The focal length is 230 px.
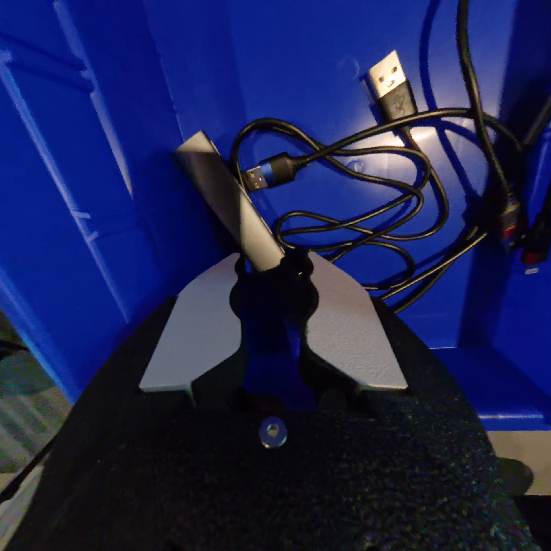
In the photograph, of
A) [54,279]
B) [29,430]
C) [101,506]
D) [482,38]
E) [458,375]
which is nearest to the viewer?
[101,506]

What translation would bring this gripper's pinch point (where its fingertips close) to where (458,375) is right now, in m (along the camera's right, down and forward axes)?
(0.119, 0.075, 0.006)

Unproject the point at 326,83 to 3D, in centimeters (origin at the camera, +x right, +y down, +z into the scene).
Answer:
(2.5, -9.4, 11.3)

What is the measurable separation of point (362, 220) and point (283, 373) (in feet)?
0.40

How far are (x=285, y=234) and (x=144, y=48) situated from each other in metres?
0.11

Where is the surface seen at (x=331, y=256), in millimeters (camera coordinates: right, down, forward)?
(36, -12, 148)

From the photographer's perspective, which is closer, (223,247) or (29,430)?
(223,247)

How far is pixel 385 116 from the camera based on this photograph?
112 millimetres

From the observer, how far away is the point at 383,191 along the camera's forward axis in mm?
130

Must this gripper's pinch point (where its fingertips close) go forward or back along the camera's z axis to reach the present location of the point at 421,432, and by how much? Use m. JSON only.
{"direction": "back", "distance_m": 0.090}

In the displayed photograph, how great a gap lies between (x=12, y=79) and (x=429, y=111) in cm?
14.7

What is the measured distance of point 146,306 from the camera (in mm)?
99

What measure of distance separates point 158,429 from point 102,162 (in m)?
0.09

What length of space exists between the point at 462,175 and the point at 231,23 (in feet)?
0.45

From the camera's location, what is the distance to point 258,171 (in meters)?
0.12

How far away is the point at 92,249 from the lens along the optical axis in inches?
3.09

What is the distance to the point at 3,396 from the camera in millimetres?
1522

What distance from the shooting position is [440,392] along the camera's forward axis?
62 mm

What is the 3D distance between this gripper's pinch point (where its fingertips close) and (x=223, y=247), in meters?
0.04

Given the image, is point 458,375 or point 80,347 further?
point 458,375

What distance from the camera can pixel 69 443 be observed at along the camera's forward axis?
0.05 metres

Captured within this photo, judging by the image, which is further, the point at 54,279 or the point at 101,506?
the point at 54,279

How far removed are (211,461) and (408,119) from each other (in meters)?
0.14

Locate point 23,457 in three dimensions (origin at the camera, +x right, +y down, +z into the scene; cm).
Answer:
(-200.4, 144.9, 184.2)

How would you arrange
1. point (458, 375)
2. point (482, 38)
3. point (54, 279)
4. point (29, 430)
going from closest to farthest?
point (54, 279), point (482, 38), point (458, 375), point (29, 430)

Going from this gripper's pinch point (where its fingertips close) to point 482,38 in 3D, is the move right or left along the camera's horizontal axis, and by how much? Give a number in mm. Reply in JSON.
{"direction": "right", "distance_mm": 91}

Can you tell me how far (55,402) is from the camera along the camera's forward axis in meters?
1.48
